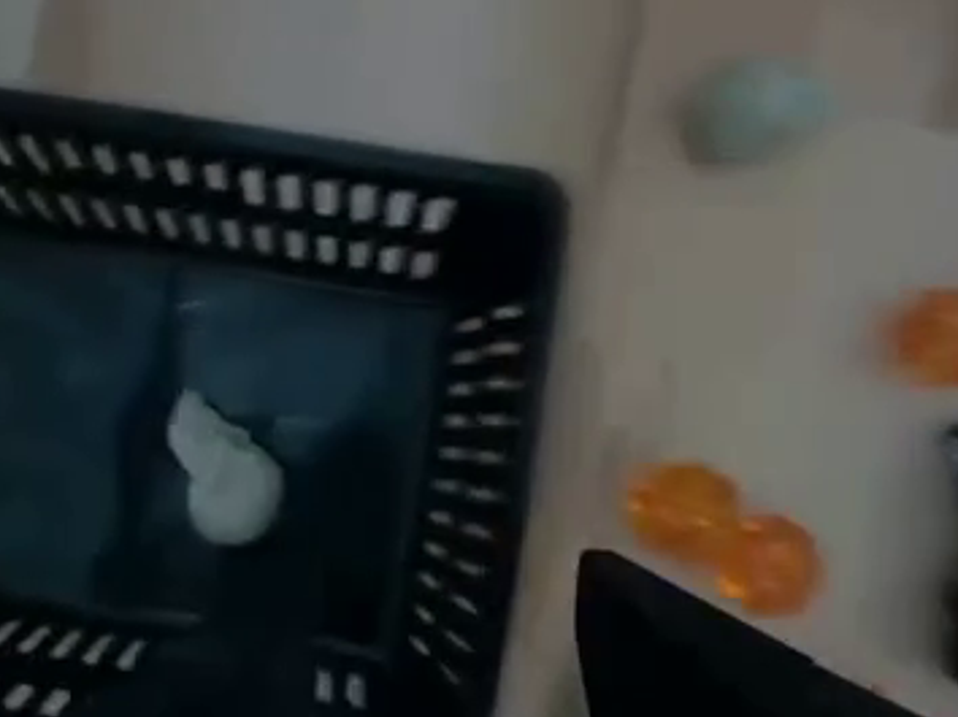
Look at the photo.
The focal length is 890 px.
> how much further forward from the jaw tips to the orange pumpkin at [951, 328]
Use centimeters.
10 cm
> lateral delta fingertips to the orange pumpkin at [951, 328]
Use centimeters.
12 cm to the right
